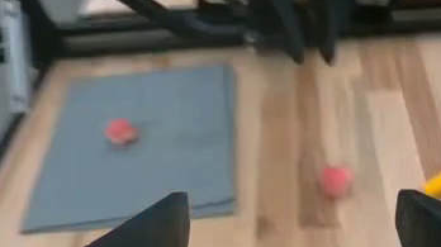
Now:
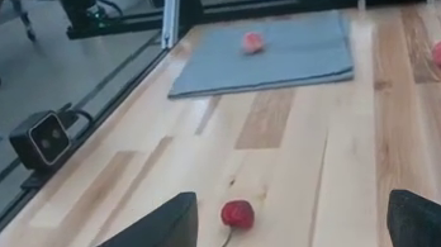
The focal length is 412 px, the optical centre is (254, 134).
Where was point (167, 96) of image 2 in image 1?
[20, 232]
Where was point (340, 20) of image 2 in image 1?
[226, 80]
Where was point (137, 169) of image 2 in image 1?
out of view
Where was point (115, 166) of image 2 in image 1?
out of view
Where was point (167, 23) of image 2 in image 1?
[15, 78]
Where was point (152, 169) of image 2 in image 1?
out of view
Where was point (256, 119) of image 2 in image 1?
out of view
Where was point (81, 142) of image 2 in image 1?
out of view
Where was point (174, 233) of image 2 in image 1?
on the gripper
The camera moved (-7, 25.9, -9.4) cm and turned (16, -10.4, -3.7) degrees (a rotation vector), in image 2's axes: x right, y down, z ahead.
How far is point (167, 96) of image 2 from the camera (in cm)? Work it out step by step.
In image 1: (20, 232)
Lens distortion: small
With the camera's turn undone = (20, 232) rotated by (-16, 10.4, 3.7) degrees = (83, 337)
Disparity in y = 337 − 96 = 241 px
Pixels from centre = 337 − 134 = 203 px
Depth = (focal length × move down − pixels from centre × move ahead) ÷ disparity = (412 × 25.9 − 203 × (-9.4)) ÷ 241 = (10670.8 − (-1908.2)) ÷ 241 = 12579 ÷ 241 = 52.2 cm
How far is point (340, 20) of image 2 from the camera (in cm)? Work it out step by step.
In image 1: (226, 80)
Lens distortion: small
With the camera's turn undone = (226, 80) rotated by (-16, 10.4, 3.7) degrees = (301, 197)
Disparity in y = 197 − 20 = 177 px
Pixels from centre = 197 − 134 = 63 px
Depth = (focal length × move down − pixels from centre × move ahead) ÷ disparity = (412 × 25.9 − 63 × (-9.4)) ÷ 177 = (10670.8 − (-592.2)) ÷ 177 = 11263 ÷ 177 = 63.6 cm
